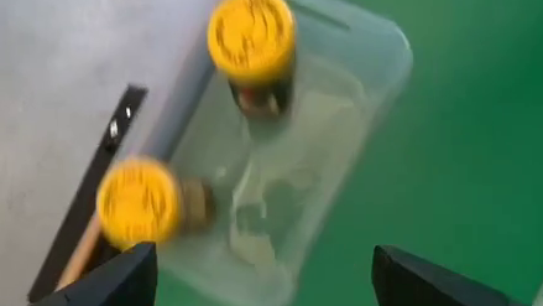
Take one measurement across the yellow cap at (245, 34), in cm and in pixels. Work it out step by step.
Physical size ≈ 4.7 cm
Edge pixels: (208, 34), (295, 34)
Apparent size = 295 − 208 = 87 px
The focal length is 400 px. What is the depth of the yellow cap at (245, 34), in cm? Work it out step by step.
Depth = focal length × physical size ÷ apparent size = 400 × 4.7 ÷ 87 = 21.6 cm
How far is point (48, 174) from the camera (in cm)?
127.2
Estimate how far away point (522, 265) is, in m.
0.291
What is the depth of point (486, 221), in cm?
29.6
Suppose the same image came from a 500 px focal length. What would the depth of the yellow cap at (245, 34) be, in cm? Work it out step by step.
Depth = focal length × physical size ÷ apparent size = 500 × 4.7 ÷ 87 = 27.0 cm
